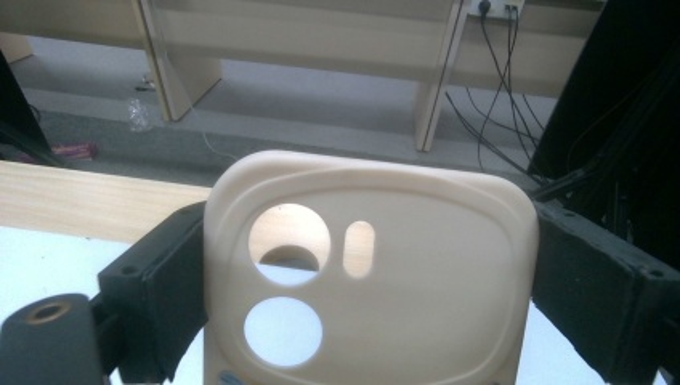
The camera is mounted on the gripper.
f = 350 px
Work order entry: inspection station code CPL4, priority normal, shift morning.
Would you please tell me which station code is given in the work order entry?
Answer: The station code given is CPL4.
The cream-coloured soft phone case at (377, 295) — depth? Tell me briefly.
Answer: Somewhere near 8.2 cm.
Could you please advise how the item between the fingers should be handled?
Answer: Hold it gently by its edges, as squeezing too hard could bend it.
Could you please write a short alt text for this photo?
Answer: A cream phone case with camera cut-outs is held between two dark gripper fingers.
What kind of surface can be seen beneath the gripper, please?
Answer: A white surface with a pale wooden edge
